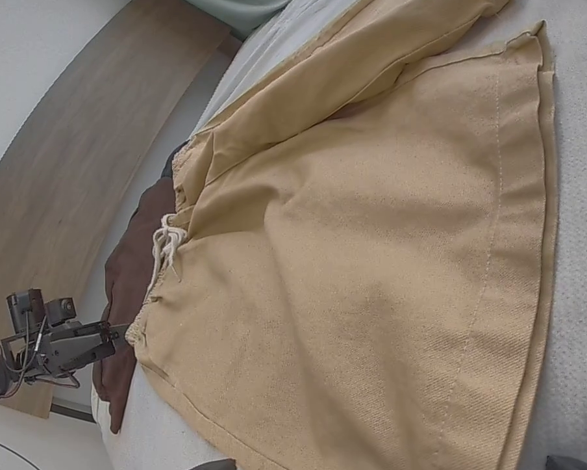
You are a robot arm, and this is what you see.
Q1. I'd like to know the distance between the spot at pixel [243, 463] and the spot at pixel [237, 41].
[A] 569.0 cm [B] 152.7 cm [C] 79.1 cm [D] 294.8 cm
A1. B

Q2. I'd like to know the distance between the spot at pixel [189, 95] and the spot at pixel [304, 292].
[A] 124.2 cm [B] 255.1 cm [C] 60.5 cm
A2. A

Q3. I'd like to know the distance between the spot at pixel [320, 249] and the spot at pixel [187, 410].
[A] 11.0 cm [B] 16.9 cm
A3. B

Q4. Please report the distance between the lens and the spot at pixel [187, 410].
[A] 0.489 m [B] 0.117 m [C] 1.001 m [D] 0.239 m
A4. D

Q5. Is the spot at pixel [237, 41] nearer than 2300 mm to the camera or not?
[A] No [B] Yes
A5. B

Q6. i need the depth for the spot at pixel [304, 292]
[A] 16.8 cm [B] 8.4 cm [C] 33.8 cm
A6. A

